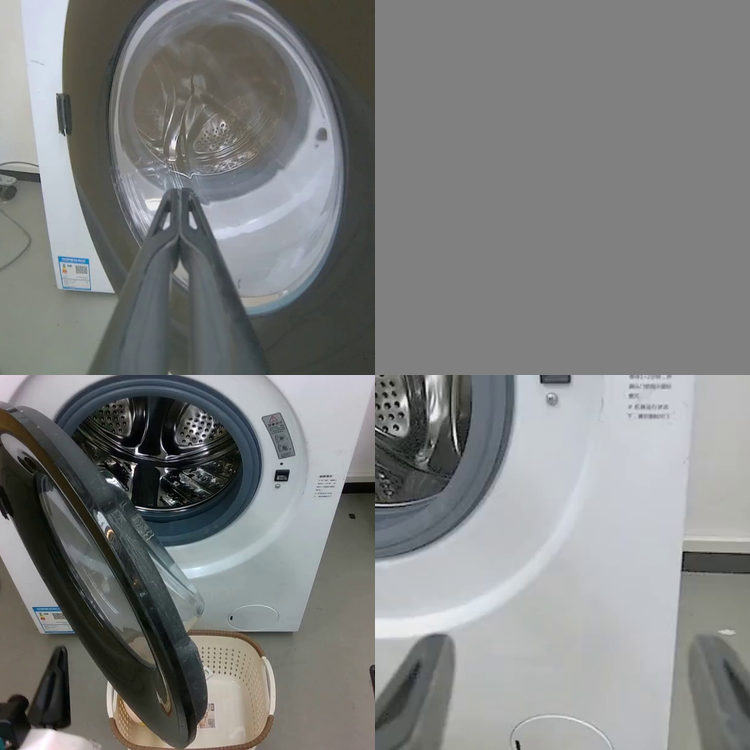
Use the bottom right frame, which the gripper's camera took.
Prompt: Tell me which of point (638, 421) and point (639, 676) sits nearer to the lens.
Response: point (638, 421)

Prompt: please estimate depth for point (539, 549)
Give it in centimetres. Round it. Digits only.
Response: 51

Prompt: Quick one: point (525, 644) nearer the lens than point (675, 552)? Answer yes or no.
Response: no

Prompt: What is the true 3D distance from point (630, 605) to the machine near (587, 553) (centimetres)? Round it. Digits only.
Response: 6

